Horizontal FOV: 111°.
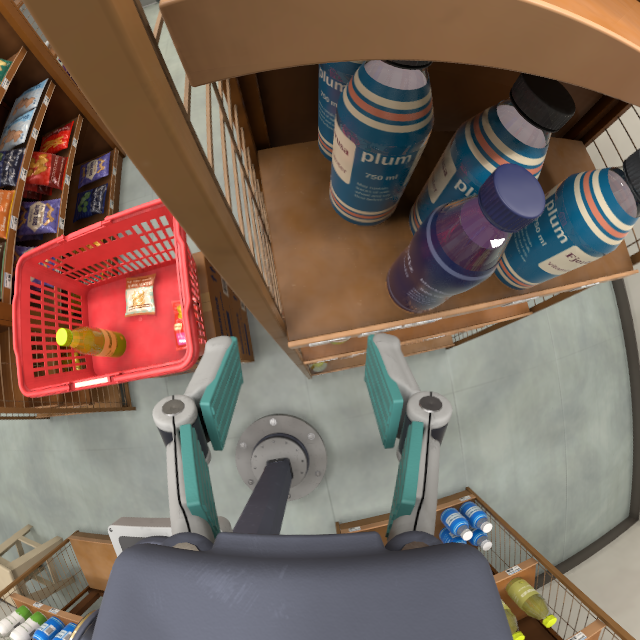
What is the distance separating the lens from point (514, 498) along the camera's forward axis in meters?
1.207

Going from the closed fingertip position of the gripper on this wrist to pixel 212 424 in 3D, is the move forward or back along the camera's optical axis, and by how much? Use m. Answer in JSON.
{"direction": "back", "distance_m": 0.030}

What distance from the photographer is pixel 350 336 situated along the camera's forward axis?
1.108 feet

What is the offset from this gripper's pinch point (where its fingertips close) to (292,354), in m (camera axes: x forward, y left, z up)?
(0.370, 0.035, -0.030)

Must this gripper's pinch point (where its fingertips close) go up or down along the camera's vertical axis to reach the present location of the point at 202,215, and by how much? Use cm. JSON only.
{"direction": "up", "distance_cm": 6.1}

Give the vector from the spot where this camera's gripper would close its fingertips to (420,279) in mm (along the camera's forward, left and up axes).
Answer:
(115, -86, 54)

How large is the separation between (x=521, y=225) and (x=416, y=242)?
3.64 inches

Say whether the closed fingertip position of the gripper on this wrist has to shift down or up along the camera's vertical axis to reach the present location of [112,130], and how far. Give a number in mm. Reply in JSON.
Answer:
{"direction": "up", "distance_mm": 70}

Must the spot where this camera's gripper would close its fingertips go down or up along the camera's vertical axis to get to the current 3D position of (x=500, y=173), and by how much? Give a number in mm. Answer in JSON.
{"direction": "up", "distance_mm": 98}

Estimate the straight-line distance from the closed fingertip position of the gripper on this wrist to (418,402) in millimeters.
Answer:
52

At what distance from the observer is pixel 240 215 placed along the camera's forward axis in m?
0.221

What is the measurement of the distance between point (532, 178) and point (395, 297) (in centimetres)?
19.7

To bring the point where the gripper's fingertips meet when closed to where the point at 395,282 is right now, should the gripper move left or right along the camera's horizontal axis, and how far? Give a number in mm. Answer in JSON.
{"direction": "right", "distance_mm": 79}

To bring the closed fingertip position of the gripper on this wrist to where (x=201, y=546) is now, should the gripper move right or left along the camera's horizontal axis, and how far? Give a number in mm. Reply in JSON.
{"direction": "left", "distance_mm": 18}

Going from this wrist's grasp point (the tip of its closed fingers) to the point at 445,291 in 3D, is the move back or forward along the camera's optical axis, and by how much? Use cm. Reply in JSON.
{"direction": "forward", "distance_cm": 10.6}

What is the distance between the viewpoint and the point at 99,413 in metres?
1.245

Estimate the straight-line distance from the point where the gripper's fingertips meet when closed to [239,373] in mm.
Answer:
29

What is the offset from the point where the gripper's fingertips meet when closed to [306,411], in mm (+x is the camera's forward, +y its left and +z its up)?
(1131, 46, -337)

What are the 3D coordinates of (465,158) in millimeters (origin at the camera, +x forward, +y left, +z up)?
(208, -108, 119)

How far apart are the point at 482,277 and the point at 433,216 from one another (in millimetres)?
54
